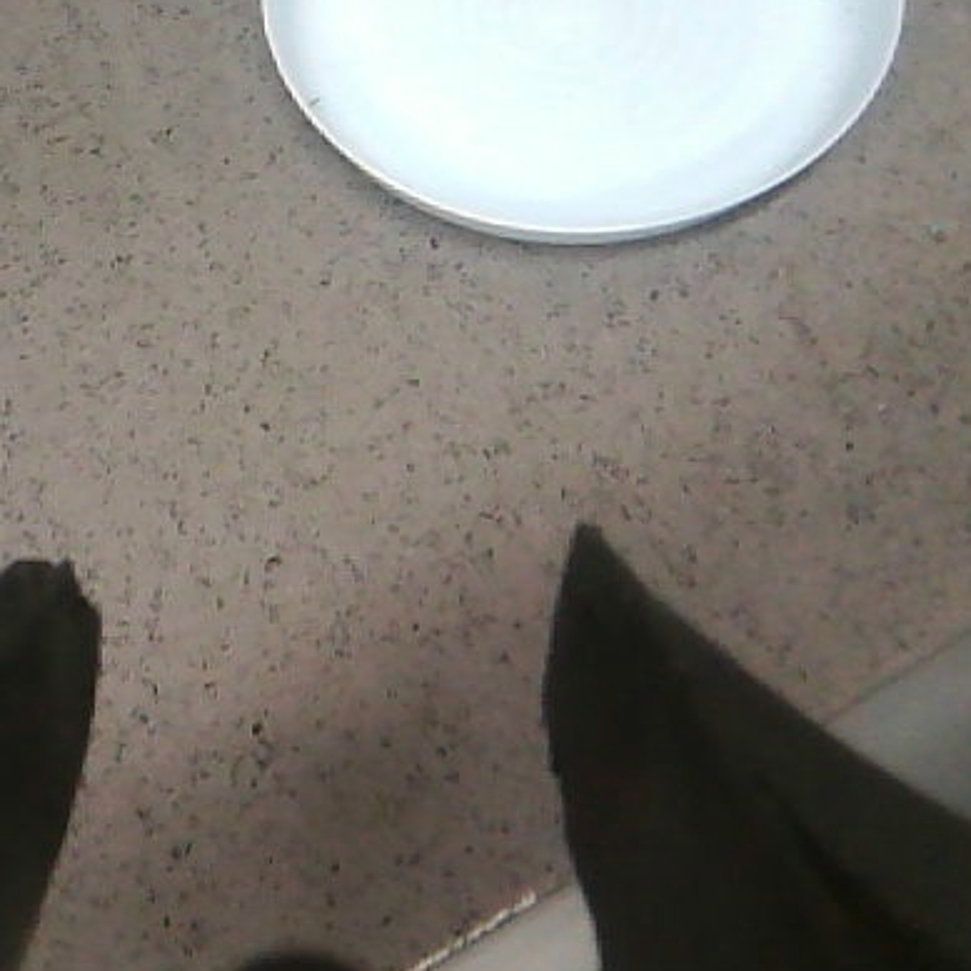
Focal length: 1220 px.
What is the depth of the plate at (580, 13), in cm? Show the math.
Physical size ≈ 17.7 cm
Opposite edges: (265, 34), (899, 34)
Size in the image = 899 - 265 = 634 px
Distance = focal length * physical size / size in the image = 1220 * 17.7 / 634 = 34.1 cm
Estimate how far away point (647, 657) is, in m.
0.100
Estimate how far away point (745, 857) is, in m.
0.081
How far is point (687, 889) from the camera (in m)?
0.088
